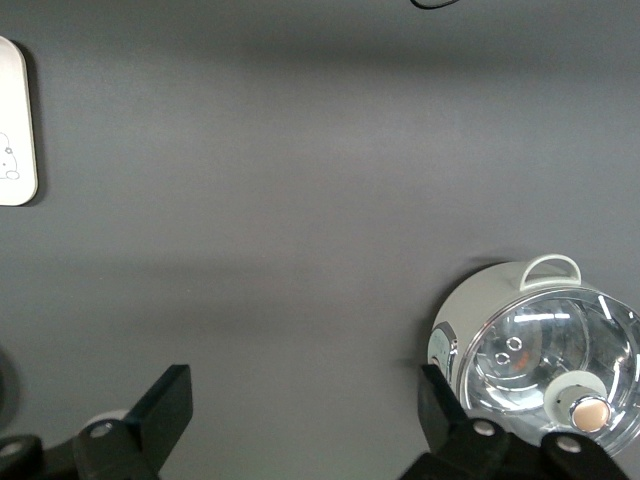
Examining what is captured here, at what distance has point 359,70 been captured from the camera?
502 mm

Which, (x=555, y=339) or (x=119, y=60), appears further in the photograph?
(x=119, y=60)

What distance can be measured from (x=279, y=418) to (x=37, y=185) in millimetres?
489

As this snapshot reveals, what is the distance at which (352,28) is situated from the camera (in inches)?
19.38

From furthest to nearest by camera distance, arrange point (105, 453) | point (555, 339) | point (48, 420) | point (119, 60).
1. point (48, 420)
2. point (119, 60)
3. point (555, 339)
4. point (105, 453)

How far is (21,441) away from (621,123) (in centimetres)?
66.6

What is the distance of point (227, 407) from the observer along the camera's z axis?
598 mm

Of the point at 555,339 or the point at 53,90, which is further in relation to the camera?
the point at 53,90

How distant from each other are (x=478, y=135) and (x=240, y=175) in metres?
0.33

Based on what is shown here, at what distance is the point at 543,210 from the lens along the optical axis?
0.54 metres

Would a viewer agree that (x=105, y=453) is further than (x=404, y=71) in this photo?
No

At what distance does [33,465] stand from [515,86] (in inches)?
22.94

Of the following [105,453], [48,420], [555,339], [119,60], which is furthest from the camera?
[48,420]

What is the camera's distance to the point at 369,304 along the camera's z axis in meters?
0.56

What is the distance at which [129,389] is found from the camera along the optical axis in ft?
1.95

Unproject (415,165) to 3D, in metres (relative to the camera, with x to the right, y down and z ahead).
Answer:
(0.126, -0.103, 0.524)

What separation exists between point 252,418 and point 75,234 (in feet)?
1.25

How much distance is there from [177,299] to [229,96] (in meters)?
0.30

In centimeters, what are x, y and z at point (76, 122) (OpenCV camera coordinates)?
(-33.3, -16.1, 51.8)

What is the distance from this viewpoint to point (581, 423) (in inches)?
16.11

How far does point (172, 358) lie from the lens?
583mm

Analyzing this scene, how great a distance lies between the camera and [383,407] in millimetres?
596

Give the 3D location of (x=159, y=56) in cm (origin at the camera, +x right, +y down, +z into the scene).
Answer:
(-21.3, -24.2, 50.1)
